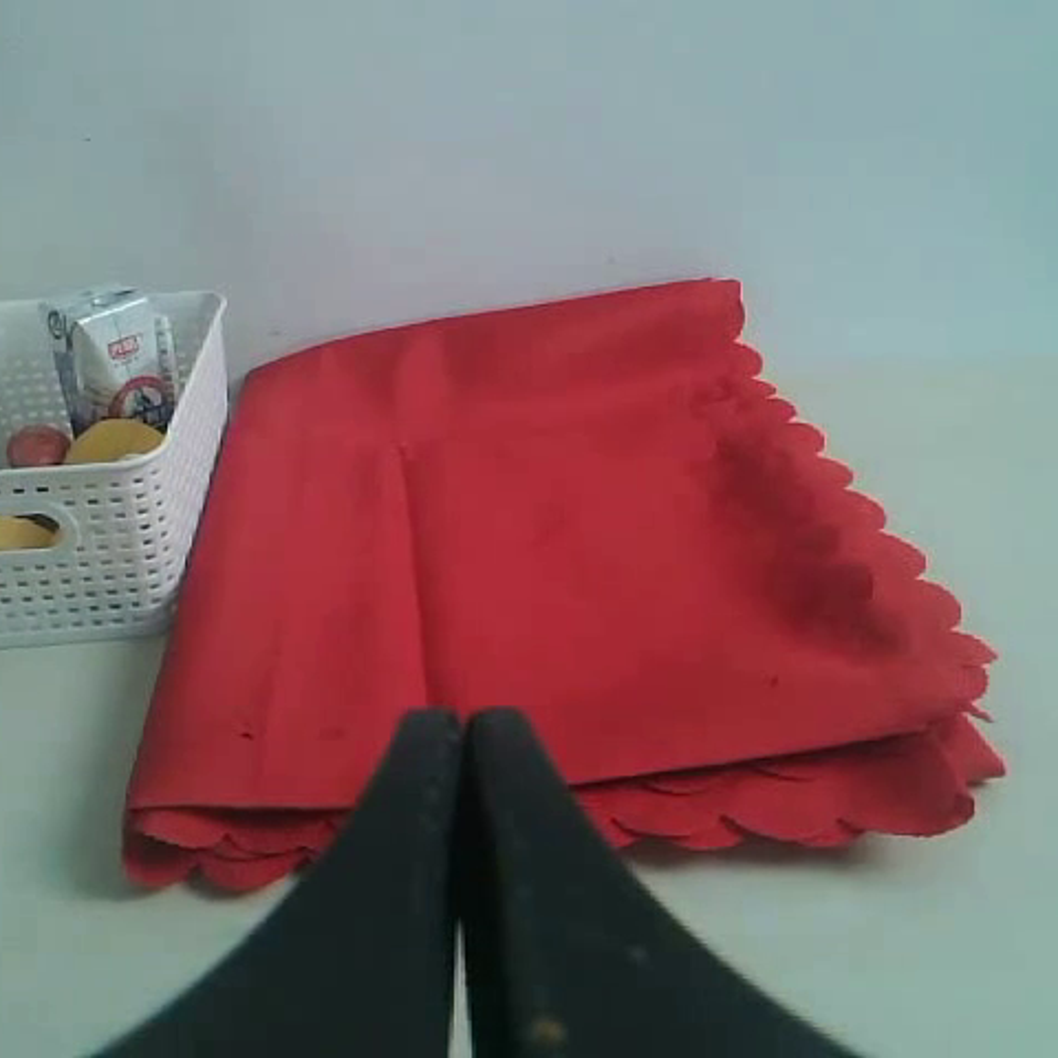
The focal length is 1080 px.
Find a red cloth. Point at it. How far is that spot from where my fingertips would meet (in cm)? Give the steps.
Where the fingertips would meet: at (452, 773), depth: about 12.0 cm
Red cloth: at (556, 512), depth: about 53.5 cm
Ahead = object depth - fingertip depth = 53.5 - 12.0 = 41.5 cm
Right of the fingertips: about 4.9 cm
Down from the fingertips: about -1.8 cm
Total distance = sqrt(ahead^2 + right^2 + down^2) = sqrt(41.5^2 + 4.9^2 + (-1.8)^2) = 41.8 cm
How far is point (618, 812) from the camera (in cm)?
36.4
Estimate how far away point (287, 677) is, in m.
0.425
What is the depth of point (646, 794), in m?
0.370
